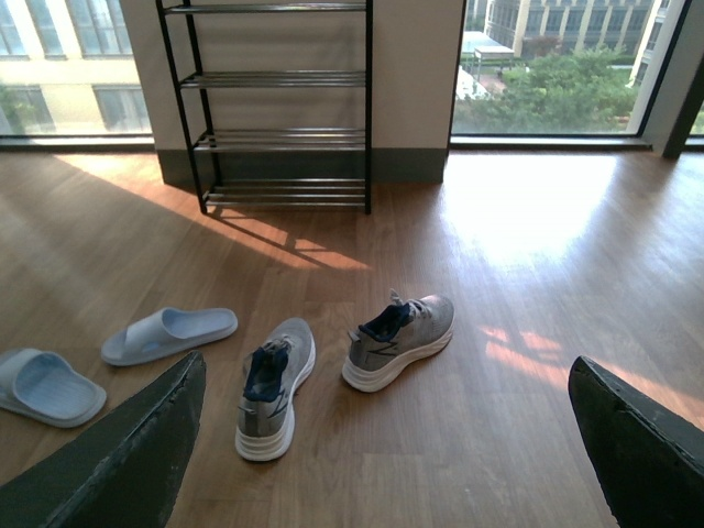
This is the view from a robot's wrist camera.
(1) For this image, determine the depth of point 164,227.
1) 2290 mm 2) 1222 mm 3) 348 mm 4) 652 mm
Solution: 2
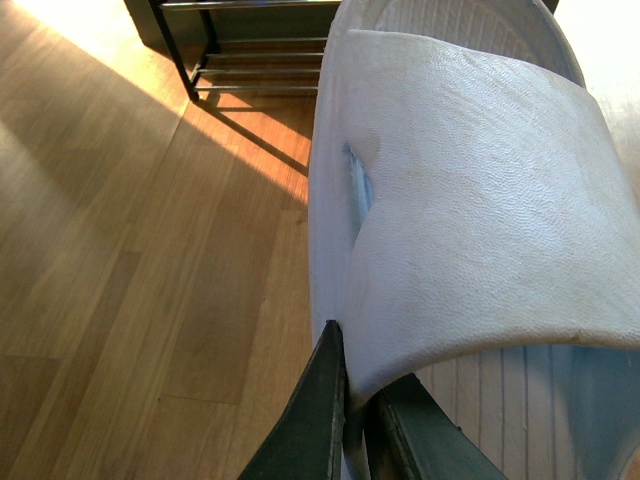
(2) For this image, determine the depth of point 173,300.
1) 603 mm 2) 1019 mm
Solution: 1
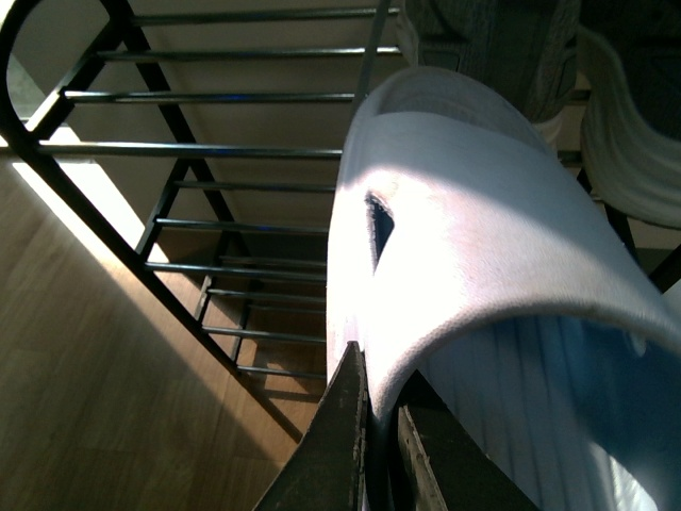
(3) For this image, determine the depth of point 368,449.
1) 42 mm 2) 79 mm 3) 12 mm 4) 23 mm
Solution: 2
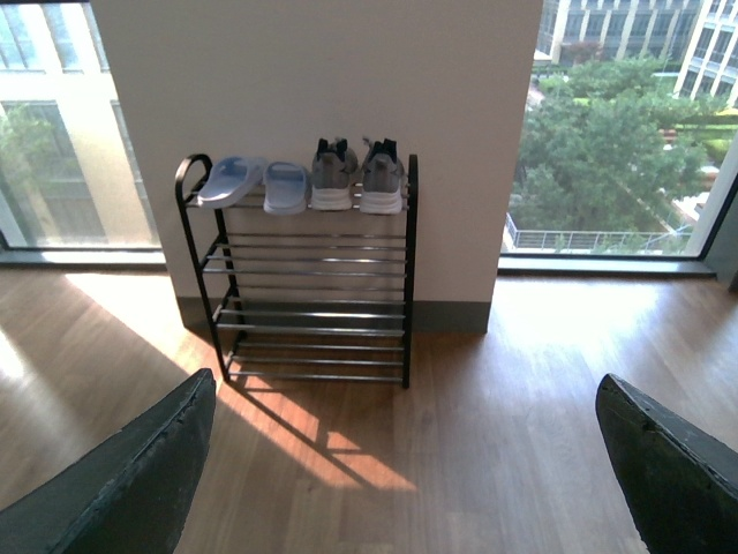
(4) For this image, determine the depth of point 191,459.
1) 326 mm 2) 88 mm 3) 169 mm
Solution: 2
